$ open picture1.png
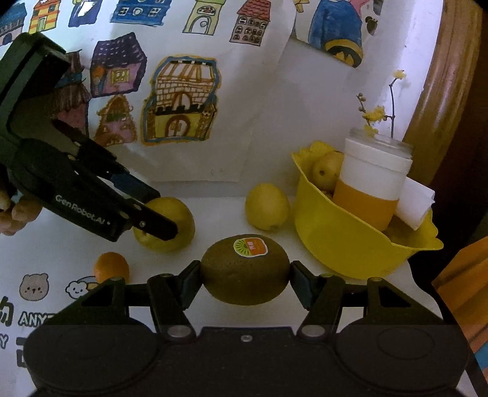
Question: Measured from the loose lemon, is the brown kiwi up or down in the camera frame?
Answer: Down.

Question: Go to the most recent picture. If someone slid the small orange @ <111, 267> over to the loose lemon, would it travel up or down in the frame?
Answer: Up.

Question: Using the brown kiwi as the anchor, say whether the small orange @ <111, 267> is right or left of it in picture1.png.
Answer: Left.

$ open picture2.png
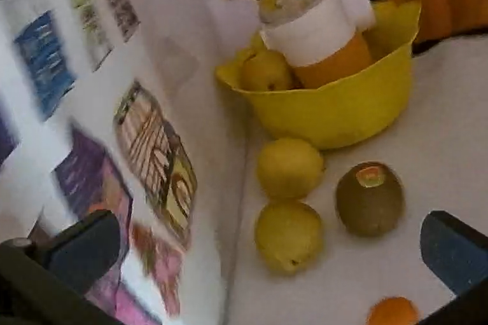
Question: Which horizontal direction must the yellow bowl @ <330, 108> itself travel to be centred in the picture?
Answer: Left.

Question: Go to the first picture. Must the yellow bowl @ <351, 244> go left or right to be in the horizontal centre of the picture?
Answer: Left.

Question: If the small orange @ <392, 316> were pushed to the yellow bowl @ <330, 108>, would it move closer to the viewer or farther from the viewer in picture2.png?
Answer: Farther.

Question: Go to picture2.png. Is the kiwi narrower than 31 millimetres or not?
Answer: Nope.

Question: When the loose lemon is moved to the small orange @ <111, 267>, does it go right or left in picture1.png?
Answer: Left.

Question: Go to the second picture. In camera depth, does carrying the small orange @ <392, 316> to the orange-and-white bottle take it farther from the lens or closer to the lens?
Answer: Farther.

